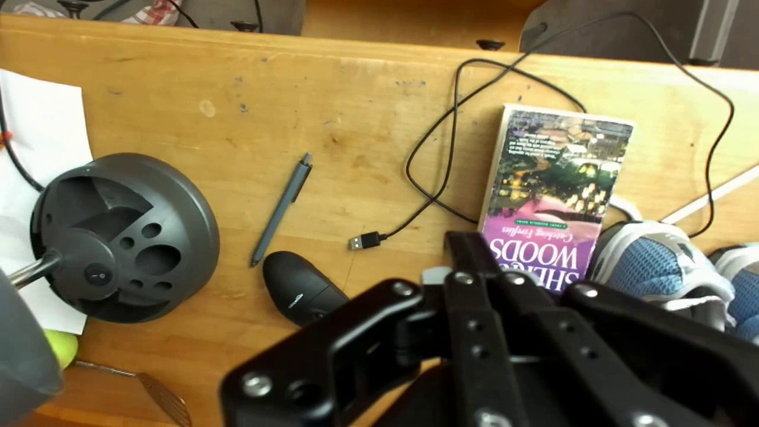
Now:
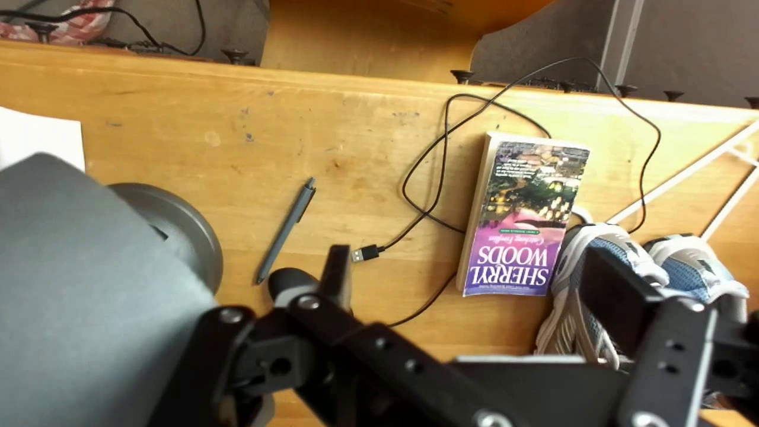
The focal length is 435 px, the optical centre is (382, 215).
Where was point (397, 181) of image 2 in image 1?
[401, 160]
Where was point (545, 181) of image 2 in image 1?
[573, 163]
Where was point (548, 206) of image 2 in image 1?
[578, 195]
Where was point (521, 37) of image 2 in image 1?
[592, 25]
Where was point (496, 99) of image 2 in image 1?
[516, 66]
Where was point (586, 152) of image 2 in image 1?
[627, 127]
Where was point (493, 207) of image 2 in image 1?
[507, 192]
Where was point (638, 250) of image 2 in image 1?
[693, 254]
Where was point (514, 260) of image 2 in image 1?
[535, 258]
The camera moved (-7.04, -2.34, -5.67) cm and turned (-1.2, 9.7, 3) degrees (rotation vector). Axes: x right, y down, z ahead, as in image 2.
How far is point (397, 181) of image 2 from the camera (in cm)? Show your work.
In image 1: (401, 160)
Lens distortion: small
With the camera's turn undone = (401, 160) rotated by (1.2, -9.7, -3) degrees = (324, 151)
Disparity in x = 324 − 397 = -73 px
Pixels from centre = 324 − 382 = -58 px
Depth = (focal length × move right − pixels from centre × move ahead) ÷ disparity = (435 × (-7.04) − (-58) × (-5.67)) ÷ (-73) = (-3062.4 − 328.86) ÷ (-73) = -3391.26 ÷ (-73) = 46.5 cm
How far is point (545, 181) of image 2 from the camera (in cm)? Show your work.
In image 1: (573, 163)
Lens distortion: small
With the camera's turn undone = (573, 163) rotated by (1.2, -9.7, -3) degrees = (488, 149)
Disparity in x = 488 − 545 = -57 px
Pixels from centre = 488 − 382 = 106 px
Depth = (focal length × move right − pixels from centre × move ahead) ÷ disparity = (435 × (-7.04) − 106 × (-5.67)) ÷ (-57) = (-3062.4 − (-601.02)) ÷ (-57) = -2461.38 ÷ (-57) = 43.2 cm
